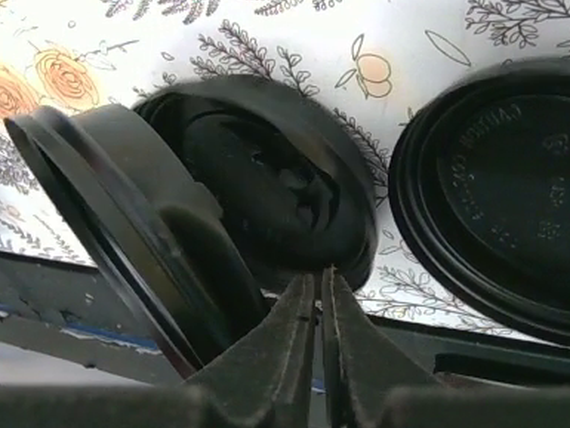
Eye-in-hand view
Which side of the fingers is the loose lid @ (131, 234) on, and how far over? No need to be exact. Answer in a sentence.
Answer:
The left/right gap between the gripper fingers and the loose lid @ (131, 234) measures 0.04 m to the left.
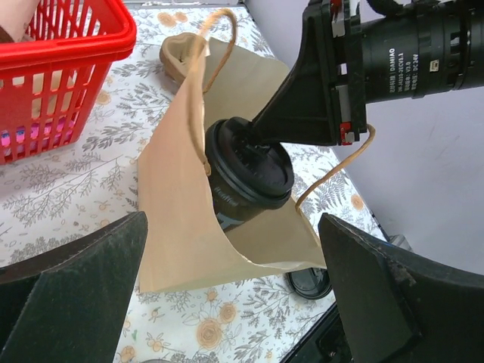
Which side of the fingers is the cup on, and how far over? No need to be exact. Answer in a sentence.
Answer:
The left/right gap between the gripper fingers and the cup measures 0.01 m to the right.
